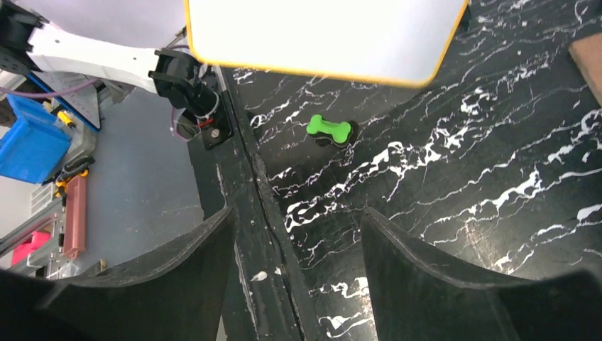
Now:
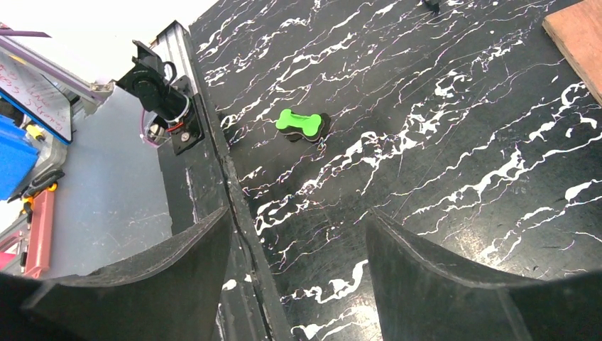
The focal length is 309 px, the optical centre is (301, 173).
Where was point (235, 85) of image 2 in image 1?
[264, 85]
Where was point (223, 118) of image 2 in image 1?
[252, 118]
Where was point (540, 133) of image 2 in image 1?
[558, 156]
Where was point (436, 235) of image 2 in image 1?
[455, 243]
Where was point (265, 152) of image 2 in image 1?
[295, 154]
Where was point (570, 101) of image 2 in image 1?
[589, 128]
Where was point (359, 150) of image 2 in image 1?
[386, 159]
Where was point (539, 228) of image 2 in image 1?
[550, 243]
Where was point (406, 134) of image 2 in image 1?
[431, 147]
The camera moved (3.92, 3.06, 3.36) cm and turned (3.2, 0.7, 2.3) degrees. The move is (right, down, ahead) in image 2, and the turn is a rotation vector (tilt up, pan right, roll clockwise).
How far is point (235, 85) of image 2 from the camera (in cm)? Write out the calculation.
Match in image 1: (264, 85)
Lens distortion: small
With the camera's turn undone = (264, 85) rotated by (-3.2, -0.7, -2.3) degrees = (258, 105)
Disparity in x = 258 - 235 = 23 px
Pixels from centre = 258 - 301 = -43 px
Depth = (focal length · move right - pixels from centre · move ahead) / disparity = (309 · 3.92 - (-43) · 3.36) / 23 = (1211.28 - (-144.48)) / 23 = 1355.76 / 23 = 58.9 cm
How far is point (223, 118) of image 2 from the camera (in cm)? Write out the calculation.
Match in image 1: (252, 118)
Lens distortion: small
With the camera's turn undone = (252, 118) rotated by (-3.2, -0.7, -2.3) degrees = (247, 138)
Disparity in x = 247 - 223 = 24 px
Pixels from centre = 247 - 301 = -54 px
Depth = (focal length · move right - pixels from centre · move ahead) / disparity = (309 · 3.92 - (-54) · 3.36) / 24 = (1211.28 - (-181.44)) / 24 = 1392.72 / 24 = 58.0 cm
